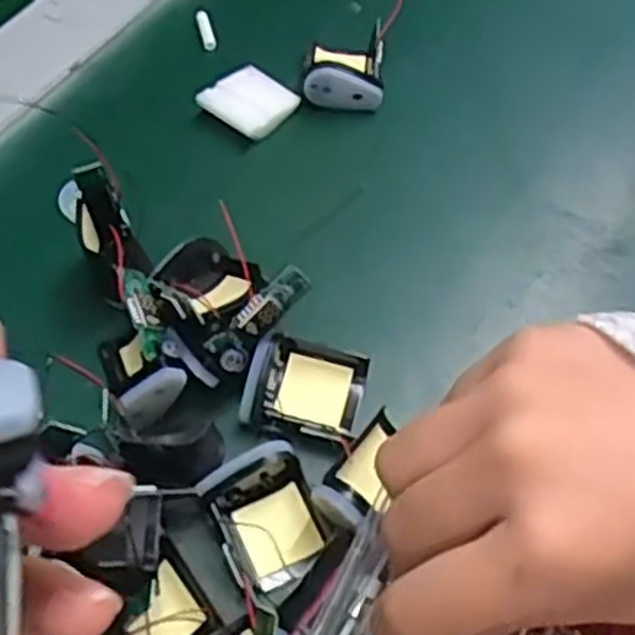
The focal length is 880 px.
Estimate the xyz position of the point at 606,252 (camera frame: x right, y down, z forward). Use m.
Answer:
(0.124, -0.028, 0.374)

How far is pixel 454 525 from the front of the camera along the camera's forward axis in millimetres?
205

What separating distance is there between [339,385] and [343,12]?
208 mm

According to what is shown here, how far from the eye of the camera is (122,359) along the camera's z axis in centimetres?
34.0

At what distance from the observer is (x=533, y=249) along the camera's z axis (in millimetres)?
370

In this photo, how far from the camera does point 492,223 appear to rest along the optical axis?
376mm

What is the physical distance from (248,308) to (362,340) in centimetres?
6.0

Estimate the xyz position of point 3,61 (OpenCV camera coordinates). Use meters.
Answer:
(-0.151, -0.123, 0.420)

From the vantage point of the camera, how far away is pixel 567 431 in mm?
194

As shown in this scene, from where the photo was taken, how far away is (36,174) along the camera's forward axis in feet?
1.195

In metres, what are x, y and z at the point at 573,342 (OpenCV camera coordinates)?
(0.063, 0.006, 0.215)

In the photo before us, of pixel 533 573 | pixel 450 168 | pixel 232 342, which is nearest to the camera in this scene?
pixel 533 573

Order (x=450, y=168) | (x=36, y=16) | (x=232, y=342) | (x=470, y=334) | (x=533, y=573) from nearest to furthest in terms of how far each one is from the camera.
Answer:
(x=533, y=573), (x=232, y=342), (x=470, y=334), (x=450, y=168), (x=36, y=16)

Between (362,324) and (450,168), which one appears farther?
(450,168)

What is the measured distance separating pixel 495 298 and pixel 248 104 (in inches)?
5.58

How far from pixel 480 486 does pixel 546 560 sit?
0.022 meters

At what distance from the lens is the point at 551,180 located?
0.389 meters

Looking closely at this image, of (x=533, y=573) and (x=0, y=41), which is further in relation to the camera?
(x=0, y=41)

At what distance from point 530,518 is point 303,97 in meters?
0.266

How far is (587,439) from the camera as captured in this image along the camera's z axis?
19.3 cm

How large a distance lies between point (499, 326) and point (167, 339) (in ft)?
0.436

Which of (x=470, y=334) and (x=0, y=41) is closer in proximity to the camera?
(x=470, y=334)

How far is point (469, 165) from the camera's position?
0.392m
